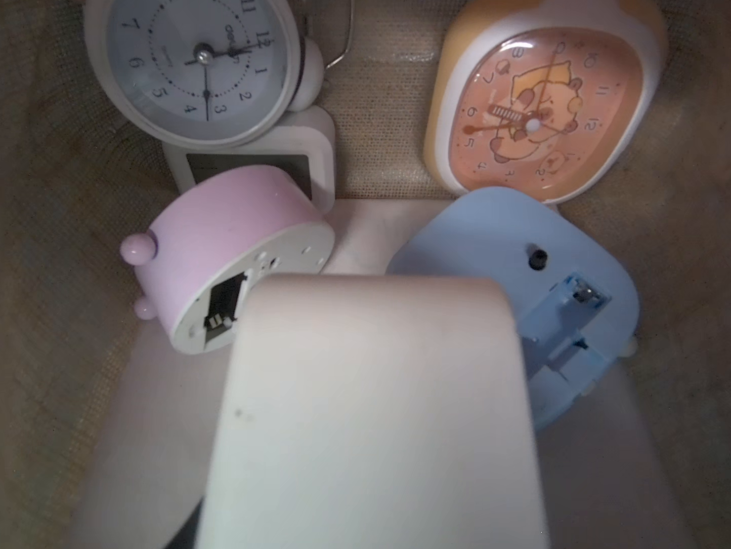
estimated depth of the pink clock located at (226, 255)	125 mm
estimated depth of the orange cartoon clock located at (542, 96)	158 mm
estimated depth of the white round clock located at (195, 54)	129 mm
